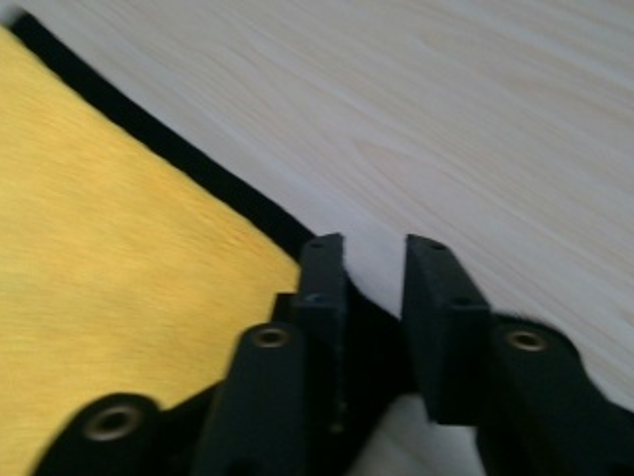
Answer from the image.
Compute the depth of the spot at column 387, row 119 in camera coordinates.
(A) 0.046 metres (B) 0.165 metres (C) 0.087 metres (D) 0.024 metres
(B)
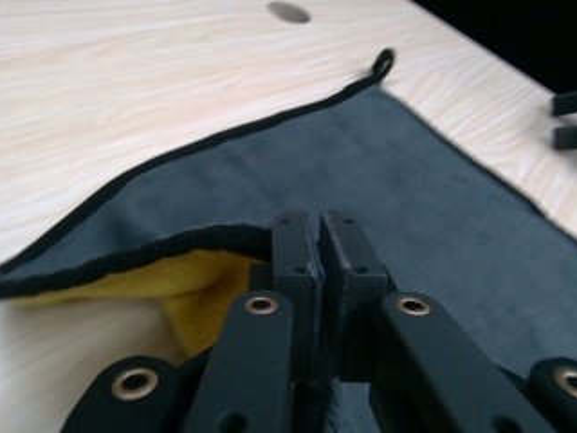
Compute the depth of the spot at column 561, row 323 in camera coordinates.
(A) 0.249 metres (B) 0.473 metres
(A)
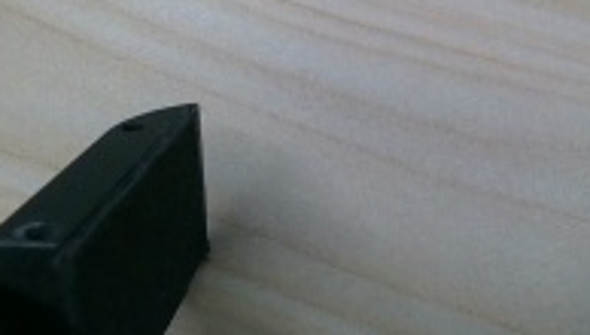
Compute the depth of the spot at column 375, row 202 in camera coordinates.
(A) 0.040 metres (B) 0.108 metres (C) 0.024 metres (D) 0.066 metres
(B)
